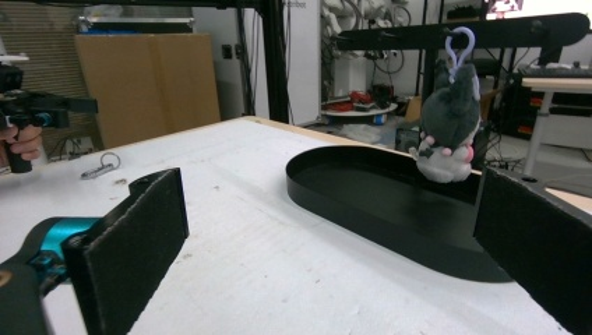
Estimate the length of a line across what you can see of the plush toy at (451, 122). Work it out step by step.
True span ≈ 12.3 cm
Edge pixels: (434, 181), (468, 64)
Span in the image = sqrt((468 - 434)^2 + (181 - 64)^2) = 122 px
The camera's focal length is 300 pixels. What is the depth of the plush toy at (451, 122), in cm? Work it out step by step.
Depth = focal length * true span / span in the image = 300 * 12.3 / 122 = 30.2 cm
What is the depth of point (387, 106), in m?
3.10
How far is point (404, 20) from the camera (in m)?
3.04
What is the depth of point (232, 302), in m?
0.23
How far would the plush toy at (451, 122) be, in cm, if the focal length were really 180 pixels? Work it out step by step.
Depth = focal length * true span / span in the image = 180 * 12.3 / 122 = 18.1 cm
